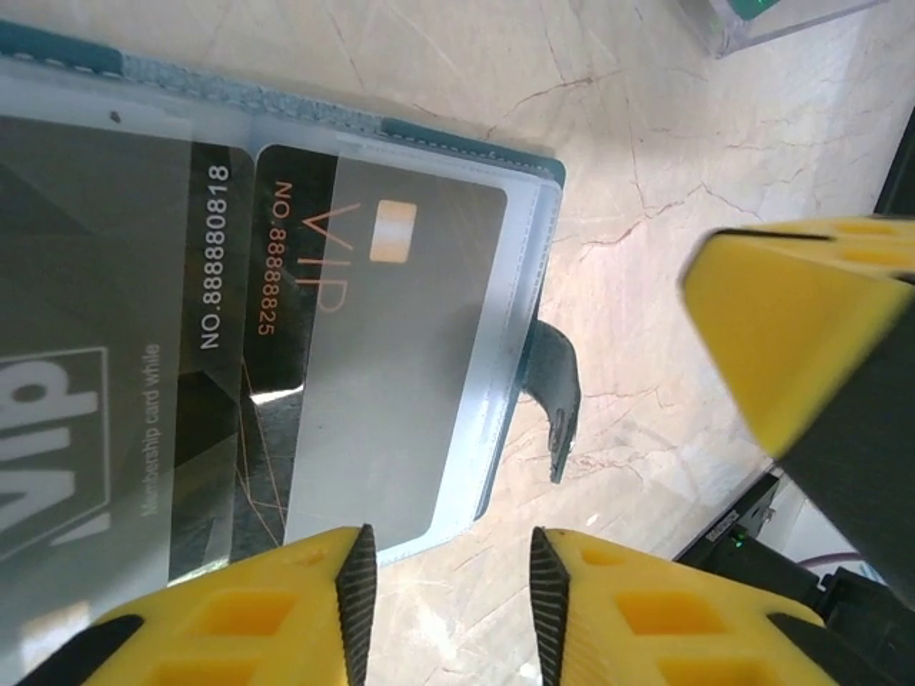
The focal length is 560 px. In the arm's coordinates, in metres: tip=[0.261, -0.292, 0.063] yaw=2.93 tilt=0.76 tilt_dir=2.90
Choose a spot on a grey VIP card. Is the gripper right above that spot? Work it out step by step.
Grey VIP card: pixel (386, 358)
Going straight down, the gripper lands at: (341, 464)
Error right in the picture ≈ 0.012 m
Error up in the picture ≈ 0.021 m
Picture right, in the arm's axes = (cos(yaw), sin(yaw)) = (cos(2.93), sin(2.93)) = (-0.978, 0.210)
Picture up, in the arm's axes = (-sin(yaw), cos(yaw)) = (-0.210, -0.978)
Move = error right × picture right + error up × picture up = 0.012 × (-0.978, 0.210) + 0.021 × (-0.210, -0.978) = (-0.016, -0.018) m
Target = tip + move = (0.261, -0.292) + (-0.016, -0.018) = (0.245, -0.310) m
Distance to move = √((-0.016)² + (-0.018)²) = 0.024 m
Lined up (within 0.02 m)? 0.024 ≥ 0.02, so no
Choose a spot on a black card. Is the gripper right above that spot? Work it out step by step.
Black card: pixel (100, 415)
Going straight down, the gripper lands at: (341, 464)
Error right in the picture ≈ -0.037 m
Error up in the picture ≈ 0.029 m
Picture right, in the arm's axes = (cos(yaw), sin(yaw)) = (cos(2.93), sin(2.93)) = (-0.978, 0.210)
Picture up, in the arm's axes = (-sin(yaw), cos(yaw)) = (-0.210, -0.978)
Move = error right × picture right + error up × picture up = -0.037 × (-0.978, 0.210) + 0.029 × (-0.210, -0.978) = (0.030, -0.036) m
Target = tip + move = (0.261, -0.292) + (0.030, -0.036) = (0.291, -0.328) m
Distance to move = √(0.030² + (-0.036)²) = 0.047 m
Lined up (within 0.02 m)? 0.047 ≥ 0.02, so no
